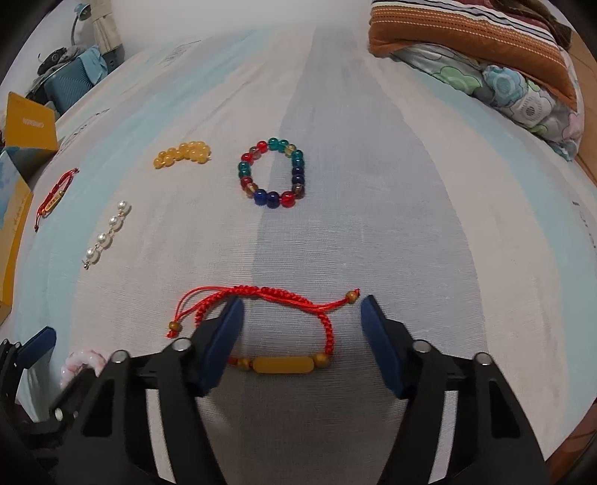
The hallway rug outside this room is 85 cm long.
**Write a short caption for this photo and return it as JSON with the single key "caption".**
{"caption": "Beaded and braided bracelets laid out on a striped bedspread in front of a gripper"}

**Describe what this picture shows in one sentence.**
A dark gripper reaches over a bed with a striped cover, where several colourful bracelets are spread out near some yellow boxes and a folded pile of fabric.

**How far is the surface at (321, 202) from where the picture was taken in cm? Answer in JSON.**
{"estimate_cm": 15.2}

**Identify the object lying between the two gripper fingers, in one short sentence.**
It is a red braided cord bracelet with a gold-coloured bar and beads.

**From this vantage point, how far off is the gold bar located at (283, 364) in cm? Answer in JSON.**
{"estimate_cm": 9.5}

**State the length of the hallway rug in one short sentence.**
The hallway rug is 85 cm long.

